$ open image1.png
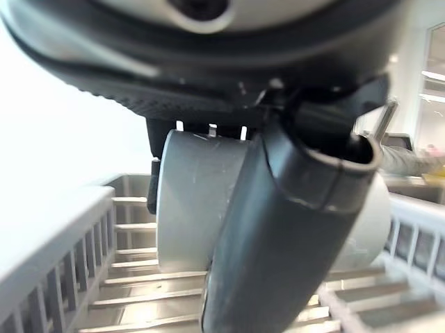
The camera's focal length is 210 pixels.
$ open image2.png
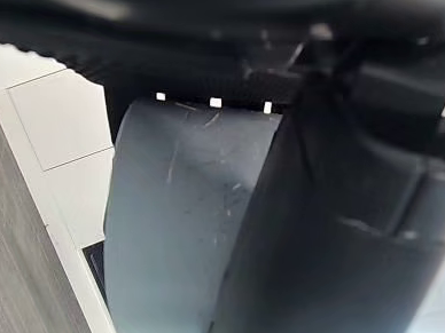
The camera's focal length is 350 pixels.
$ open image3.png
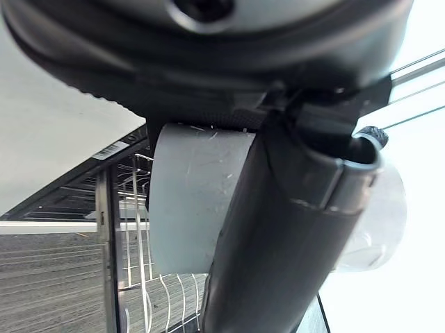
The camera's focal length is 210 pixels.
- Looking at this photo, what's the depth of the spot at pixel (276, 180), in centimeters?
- The spot at pixel (276, 180) sits about 5.2 centimetres away.
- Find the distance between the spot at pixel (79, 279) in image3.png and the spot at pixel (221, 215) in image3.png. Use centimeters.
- That's roughly 84.9 centimetres.
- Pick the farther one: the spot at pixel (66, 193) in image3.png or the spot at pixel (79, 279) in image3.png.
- It's the spot at pixel (79, 279) in image3.png.
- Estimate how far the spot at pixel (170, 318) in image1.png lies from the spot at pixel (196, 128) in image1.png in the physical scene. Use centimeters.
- About 14.2 centimetres apart.
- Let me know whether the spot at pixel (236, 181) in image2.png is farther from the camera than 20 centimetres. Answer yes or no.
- No.
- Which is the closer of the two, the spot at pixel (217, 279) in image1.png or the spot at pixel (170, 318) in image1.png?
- It's the spot at pixel (217, 279) in image1.png.
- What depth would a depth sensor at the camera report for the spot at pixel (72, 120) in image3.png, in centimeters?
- About 20.9 centimetres.
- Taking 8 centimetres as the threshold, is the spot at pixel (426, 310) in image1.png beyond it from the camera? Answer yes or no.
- Yes.
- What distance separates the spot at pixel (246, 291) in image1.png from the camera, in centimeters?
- It's roughly 7.0 centimetres from the lens.
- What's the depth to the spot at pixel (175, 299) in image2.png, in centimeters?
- About 8.3 centimetres from the camera.
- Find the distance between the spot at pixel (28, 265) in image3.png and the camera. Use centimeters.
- Maybe 59.4 centimetres.
